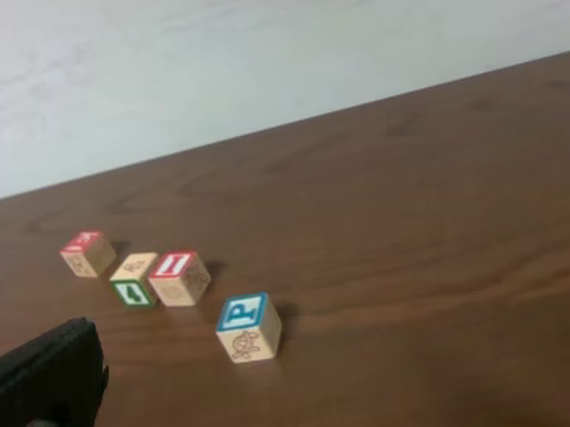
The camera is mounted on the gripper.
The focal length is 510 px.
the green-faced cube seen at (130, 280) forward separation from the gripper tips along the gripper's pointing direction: 9.9 inches
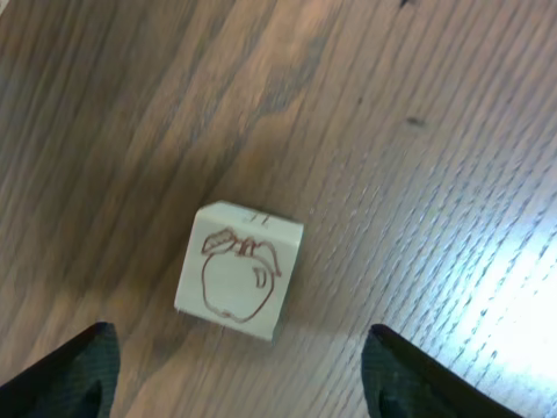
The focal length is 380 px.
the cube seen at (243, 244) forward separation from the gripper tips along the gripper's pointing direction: 0.7 inches
